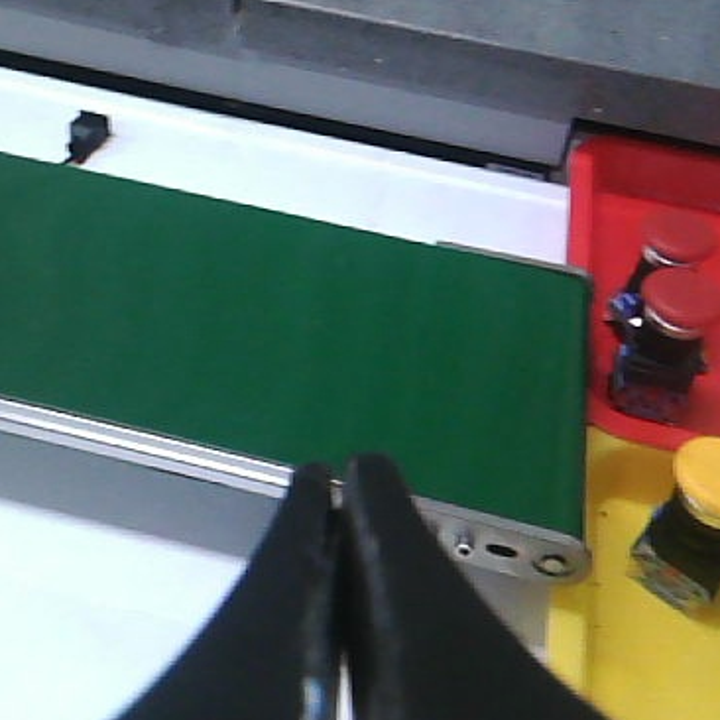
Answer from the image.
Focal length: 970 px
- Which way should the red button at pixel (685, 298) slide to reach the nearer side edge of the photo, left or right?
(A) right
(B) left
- (A)
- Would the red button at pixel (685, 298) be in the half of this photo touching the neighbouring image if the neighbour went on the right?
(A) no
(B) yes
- (B)
